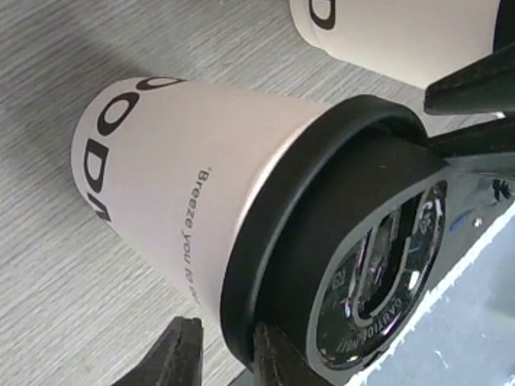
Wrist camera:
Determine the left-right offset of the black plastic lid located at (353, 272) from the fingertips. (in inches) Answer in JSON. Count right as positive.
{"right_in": 1.3}
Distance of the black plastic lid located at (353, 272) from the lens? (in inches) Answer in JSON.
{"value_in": 5.9}
